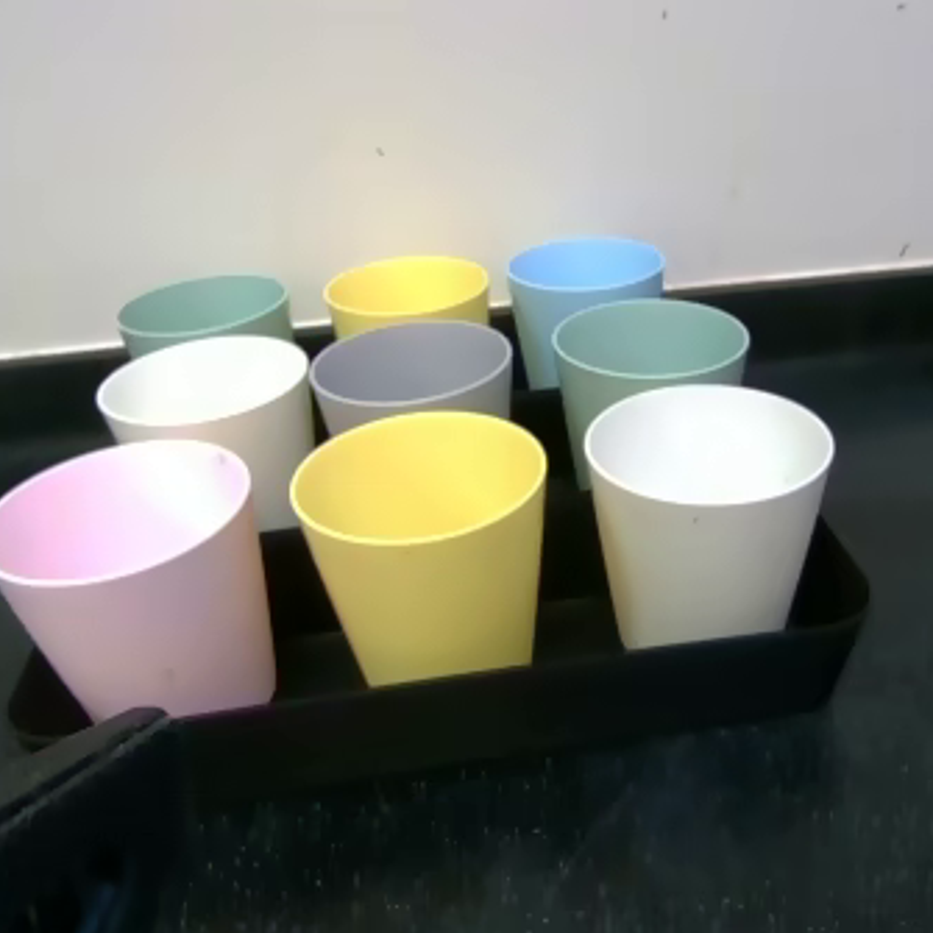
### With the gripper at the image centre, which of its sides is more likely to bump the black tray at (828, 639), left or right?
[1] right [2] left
[1]

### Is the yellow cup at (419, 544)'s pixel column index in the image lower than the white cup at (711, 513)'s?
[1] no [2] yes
[2]

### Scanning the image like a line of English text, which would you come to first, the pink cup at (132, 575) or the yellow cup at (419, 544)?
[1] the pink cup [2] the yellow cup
[1]

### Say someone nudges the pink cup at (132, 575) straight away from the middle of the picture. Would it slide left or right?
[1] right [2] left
[2]

